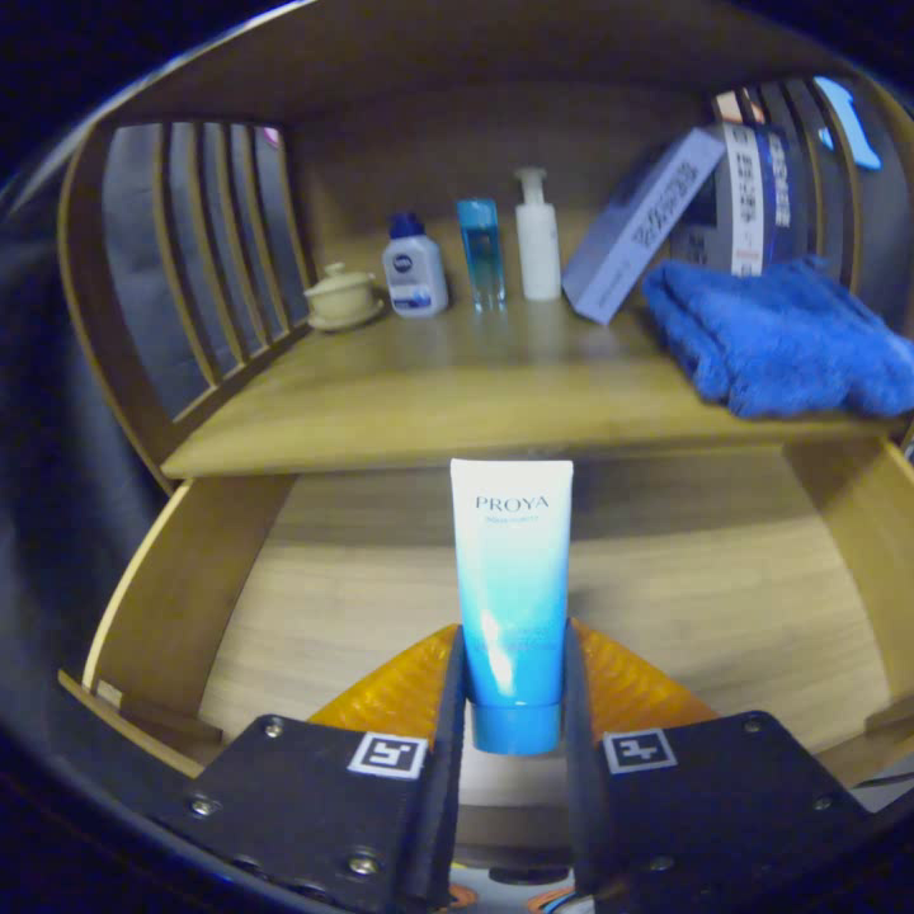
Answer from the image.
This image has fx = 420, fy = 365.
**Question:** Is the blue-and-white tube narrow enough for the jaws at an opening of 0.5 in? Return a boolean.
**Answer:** False

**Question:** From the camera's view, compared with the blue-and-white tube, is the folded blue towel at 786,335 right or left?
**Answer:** right

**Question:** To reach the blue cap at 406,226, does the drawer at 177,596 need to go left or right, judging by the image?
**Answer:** right

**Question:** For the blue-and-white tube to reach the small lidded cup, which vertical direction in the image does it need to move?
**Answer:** up

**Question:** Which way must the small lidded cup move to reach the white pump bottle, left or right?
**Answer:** right

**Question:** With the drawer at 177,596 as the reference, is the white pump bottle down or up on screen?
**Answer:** up

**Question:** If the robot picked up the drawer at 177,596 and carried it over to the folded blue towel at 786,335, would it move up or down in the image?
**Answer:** up

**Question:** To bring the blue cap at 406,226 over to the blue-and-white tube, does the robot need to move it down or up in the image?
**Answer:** down

